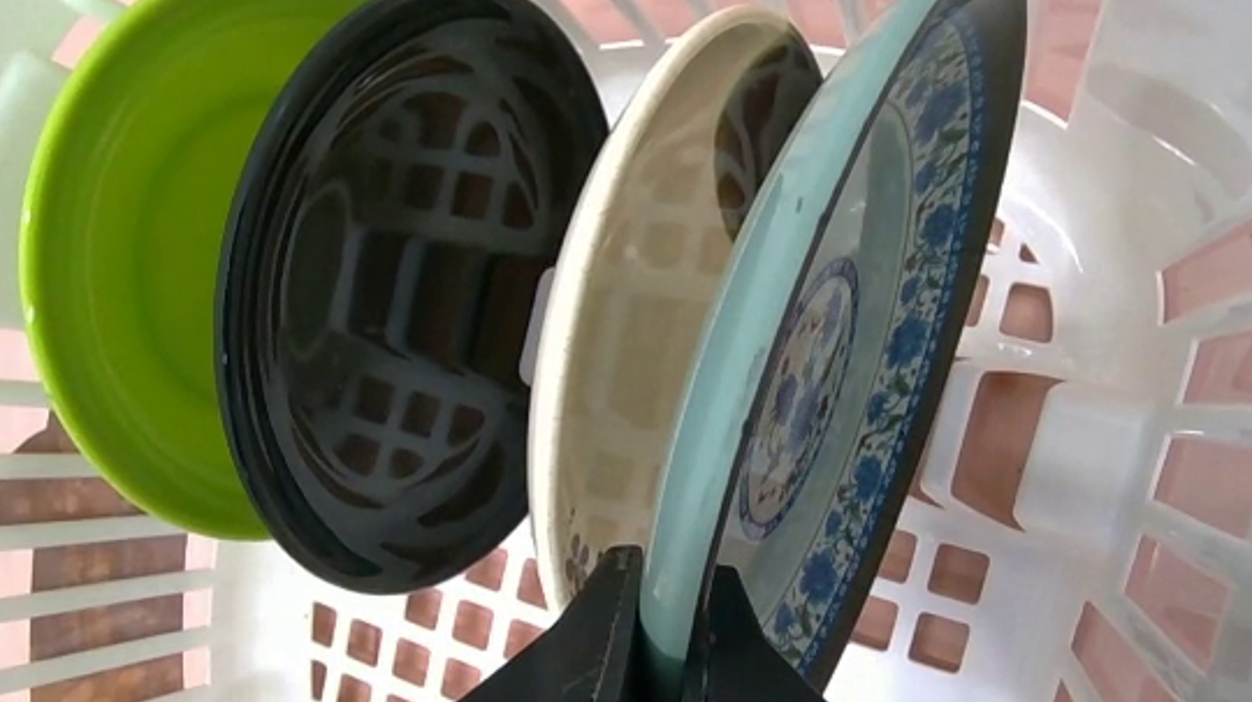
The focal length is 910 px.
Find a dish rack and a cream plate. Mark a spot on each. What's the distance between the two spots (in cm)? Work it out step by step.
Dish rack: at (1223, 258), depth ≈ 18.6 cm
Cream plate: at (643, 304), depth ≈ 17.2 cm
Offset in the image plane ≈ 11.9 cm
Depth offset = 18.6 - 17.2 = 1.4 cm
Distance = √(offset in the image plane² + depth offset²) = √(11.9² + 1.4²) = 12.0 cm
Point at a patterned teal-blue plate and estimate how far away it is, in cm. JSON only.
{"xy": [852, 327], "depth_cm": 18.5}
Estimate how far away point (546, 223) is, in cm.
26.0
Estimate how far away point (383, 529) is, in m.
0.219
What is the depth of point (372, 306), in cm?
21.3
